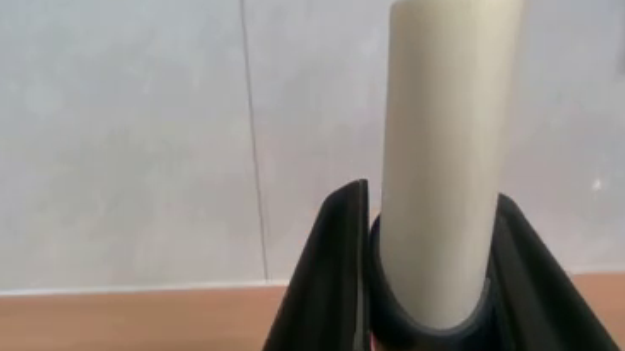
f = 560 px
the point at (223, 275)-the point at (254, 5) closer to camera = point at (254, 5)
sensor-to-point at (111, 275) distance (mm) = 717
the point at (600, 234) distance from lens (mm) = 687
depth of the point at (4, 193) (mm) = 660
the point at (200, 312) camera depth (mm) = 656
